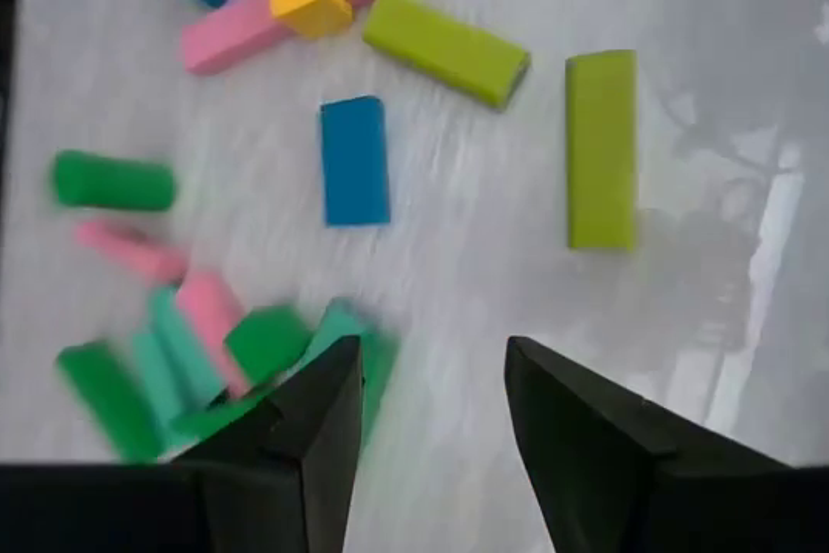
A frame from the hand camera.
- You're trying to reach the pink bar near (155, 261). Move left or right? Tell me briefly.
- I'm going with left.
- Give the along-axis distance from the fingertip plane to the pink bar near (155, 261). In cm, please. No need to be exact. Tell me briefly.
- That'd be 18 cm.
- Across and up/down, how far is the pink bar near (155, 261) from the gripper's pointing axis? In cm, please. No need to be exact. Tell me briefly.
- Move 14 cm left and 4 cm down.
